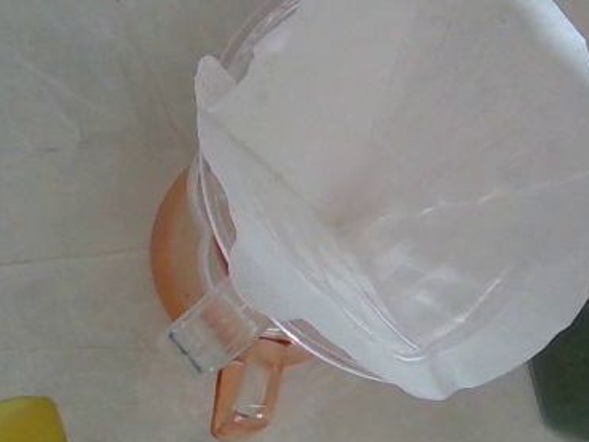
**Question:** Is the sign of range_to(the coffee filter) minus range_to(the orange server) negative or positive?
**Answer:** negative

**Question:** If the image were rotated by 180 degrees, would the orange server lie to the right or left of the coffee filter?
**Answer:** right

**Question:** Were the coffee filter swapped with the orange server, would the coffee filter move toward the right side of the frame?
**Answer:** no

